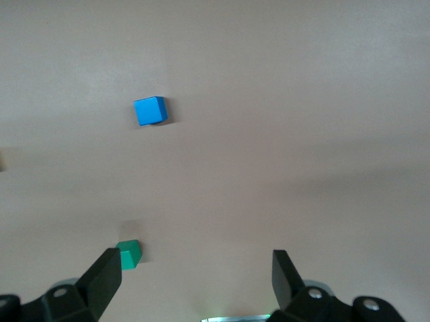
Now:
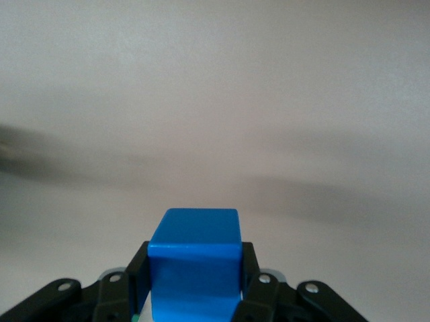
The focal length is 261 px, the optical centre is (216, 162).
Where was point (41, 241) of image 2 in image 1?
[55, 216]
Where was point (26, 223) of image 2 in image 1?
[41, 205]
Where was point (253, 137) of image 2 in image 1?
[172, 89]
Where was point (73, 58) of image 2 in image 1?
[42, 74]
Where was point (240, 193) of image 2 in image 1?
[178, 132]
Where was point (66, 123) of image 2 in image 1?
[49, 121]
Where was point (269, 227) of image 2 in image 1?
[206, 151]
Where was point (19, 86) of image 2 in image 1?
[12, 105]
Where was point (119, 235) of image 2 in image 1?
[108, 192]
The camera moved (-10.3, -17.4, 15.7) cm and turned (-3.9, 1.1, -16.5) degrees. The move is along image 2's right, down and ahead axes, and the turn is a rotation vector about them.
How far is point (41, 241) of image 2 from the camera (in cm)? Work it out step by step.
In image 1: (55, 216)
Lens distortion: small
With the camera's turn undone = (55, 216) rotated by (3.9, -1.1, 16.5) degrees = (43, 150)
Disparity in y = 150 - 241 = -91 px
Pixels from centre = 150 - 162 = -12 px
Depth = (focal length * move down - pixels from centre * move ahead) / disparity = (261 * (-17.4) - (-12) * 15.7) / (-91) = (-4541.4 - (-188.4)) / (-91) = -4353 / (-91) = 47.8 cm
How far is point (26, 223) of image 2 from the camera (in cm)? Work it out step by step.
In image 1: (41, 205)
Lens distortion: small
With the camera's turn undone = (41, 205) rotated by (3.9, -1.1, 16.5) degrees = (32, 135)
Disparity in y = 135 - 223 = -88 px
Pixels from centre = 135 - 162 = -27 px
Depth = (focal length * move down - pixels from centre * move ahead) / disparity = (261 * (-17.4) - (-27) * 15.7) / (-88) = (-4541.4 - (-423.9)) / (-88) = -4117.5 / (-88) = 46.8 cm
